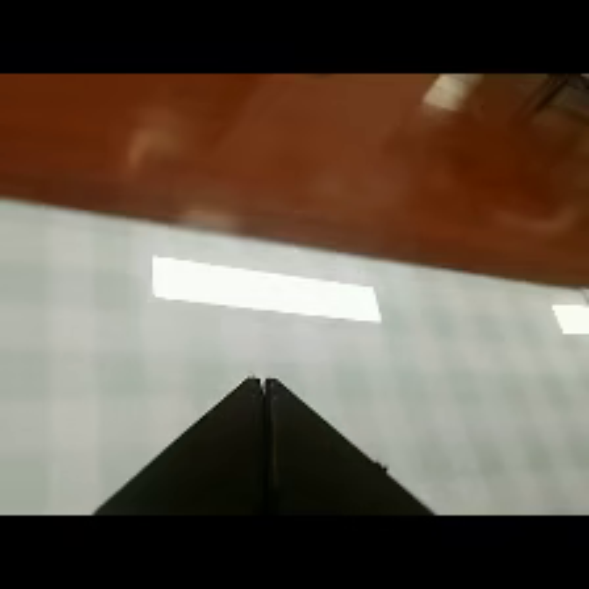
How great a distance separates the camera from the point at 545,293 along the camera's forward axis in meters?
0.856

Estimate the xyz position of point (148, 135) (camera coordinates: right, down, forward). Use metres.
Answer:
(-0.132, -0.178, 0.664)

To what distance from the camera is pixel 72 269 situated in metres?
0.540

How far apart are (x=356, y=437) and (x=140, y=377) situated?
0.208 metres

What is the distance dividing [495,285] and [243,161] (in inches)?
14.24

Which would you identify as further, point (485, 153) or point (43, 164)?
point (485, 153)

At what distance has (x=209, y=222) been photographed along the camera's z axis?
64.0cm

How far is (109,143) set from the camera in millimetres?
633

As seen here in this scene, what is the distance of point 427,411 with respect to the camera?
0.645 metres

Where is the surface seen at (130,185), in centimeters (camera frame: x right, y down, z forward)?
(-14.1, -11.7, 61.7)

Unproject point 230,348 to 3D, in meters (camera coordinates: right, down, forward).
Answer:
(-0.040, 0.040, 0.574)

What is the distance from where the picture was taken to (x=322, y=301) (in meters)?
0.657

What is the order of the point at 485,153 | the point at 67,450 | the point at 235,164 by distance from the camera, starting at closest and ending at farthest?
the point at 67,450, the point at 235,164, the point at 485,153

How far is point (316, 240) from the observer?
2.300 feet

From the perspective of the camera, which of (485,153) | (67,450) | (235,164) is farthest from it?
(485,153)

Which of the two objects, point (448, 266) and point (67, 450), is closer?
point (67, 450)

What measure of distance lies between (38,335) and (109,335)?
0.185 ft

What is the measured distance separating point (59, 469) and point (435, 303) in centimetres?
46.0

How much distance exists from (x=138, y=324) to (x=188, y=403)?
0.266 ft

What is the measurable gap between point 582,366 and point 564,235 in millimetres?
244

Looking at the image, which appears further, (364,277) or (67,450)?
(364,277)

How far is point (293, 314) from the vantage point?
2.065 feet

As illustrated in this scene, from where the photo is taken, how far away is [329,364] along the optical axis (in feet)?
2.029
